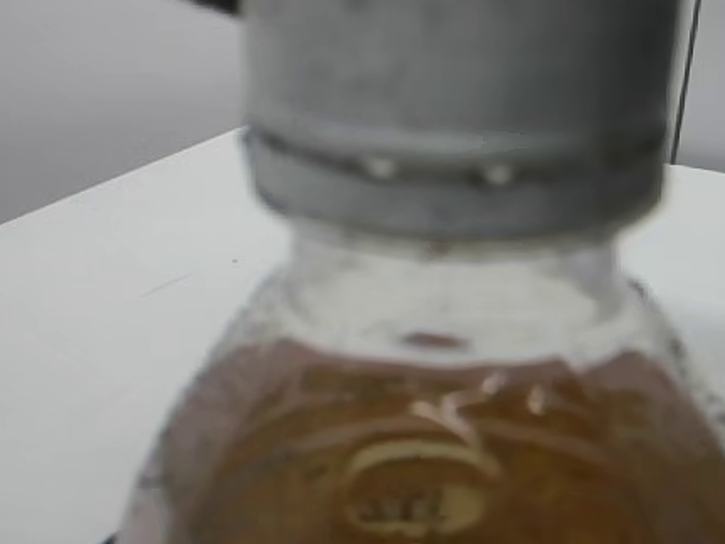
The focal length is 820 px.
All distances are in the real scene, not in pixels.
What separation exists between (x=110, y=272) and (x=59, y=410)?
0.402 feet

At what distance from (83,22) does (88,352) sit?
0.372m

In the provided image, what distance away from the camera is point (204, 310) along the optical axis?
0.407 m

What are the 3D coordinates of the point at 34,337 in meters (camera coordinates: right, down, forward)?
(-0.147, 0.030, 0.387)

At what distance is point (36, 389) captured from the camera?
350 mm

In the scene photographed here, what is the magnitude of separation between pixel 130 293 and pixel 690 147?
0.397 metres

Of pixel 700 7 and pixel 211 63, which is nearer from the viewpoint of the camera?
pixel 700 7

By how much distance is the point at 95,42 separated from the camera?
2.189ft

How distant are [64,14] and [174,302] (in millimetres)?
333

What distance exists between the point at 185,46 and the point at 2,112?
16.7 cm

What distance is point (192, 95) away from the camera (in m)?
0.751

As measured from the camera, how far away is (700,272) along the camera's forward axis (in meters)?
0.428

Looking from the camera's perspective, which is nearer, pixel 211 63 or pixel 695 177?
pixel 695 177

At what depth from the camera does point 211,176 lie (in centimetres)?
57.3

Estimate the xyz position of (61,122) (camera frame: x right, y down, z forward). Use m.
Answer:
(-0.234, -0.117, 0.668)

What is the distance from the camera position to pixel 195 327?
393mm

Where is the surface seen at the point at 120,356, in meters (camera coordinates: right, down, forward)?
(-0.106, 0.037, 0.373)

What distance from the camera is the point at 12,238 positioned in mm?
485

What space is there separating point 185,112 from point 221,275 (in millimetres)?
353

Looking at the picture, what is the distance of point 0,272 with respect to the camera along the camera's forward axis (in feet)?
1.471
